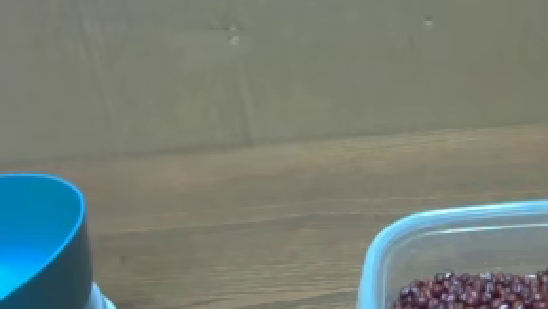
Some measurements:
Input: I want to know how far the surface at <219, 29> is from the camera.
1. 219 mm
2. 368 mm
3. 1037 mm
4. 618 mm
Output: 4. 618 mm
Input: Need the farther of the surface at <33, 213> and the surface at <302, 95> from the camera.
1. the surface at <302, 95>
2. the surface at <33, 213>
Output: 1. the surface at <302, 95>
Input: Relative to the camera, is the surface at <281, 146> nearer than the surface at <287, 273>?
1. No
2. Yes
Output: 1. No
Input: How far apart are the surface at <33, 213> and the surface at <287, 273> in real space, point to point?
1. 164 mm
2. 53 mm
3. 288 mm
4. 94 mm
Output: 1. 164 mm
Input: Estimate the distance between the camera and the surface at <46, 234>.
1. 203 mm
2. 405 mm
3. 572 mm
4. 287 mm
Output: 2. 405 mm
